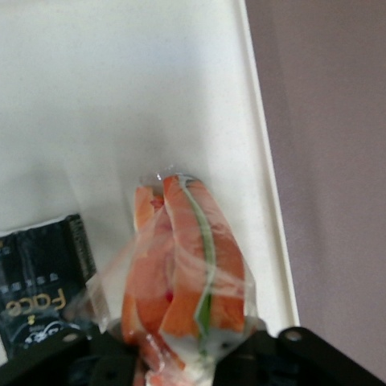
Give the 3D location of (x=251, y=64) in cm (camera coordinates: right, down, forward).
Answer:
(3.6, -8.0, 19.1)

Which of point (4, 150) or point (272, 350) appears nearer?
point (272, 350)

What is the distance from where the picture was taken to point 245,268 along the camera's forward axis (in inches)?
4.96

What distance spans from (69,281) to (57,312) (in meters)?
0.018

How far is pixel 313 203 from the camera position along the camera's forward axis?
0.646 ft

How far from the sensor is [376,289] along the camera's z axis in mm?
200

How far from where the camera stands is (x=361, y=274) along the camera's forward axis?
20.0 cm

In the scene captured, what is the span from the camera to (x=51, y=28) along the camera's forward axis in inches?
7.54

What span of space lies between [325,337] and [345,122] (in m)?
0.144

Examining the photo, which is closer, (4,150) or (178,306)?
(178,306)

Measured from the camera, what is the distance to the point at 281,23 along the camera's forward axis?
0.620ft

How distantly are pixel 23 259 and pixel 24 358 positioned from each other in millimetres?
88

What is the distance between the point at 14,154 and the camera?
0.646 feet

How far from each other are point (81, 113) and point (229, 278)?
14.3 cm

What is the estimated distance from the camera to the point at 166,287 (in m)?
0.108

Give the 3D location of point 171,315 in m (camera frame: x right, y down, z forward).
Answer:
(-0.007, 0.039, 0.099)

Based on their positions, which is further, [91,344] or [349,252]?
[349,252]
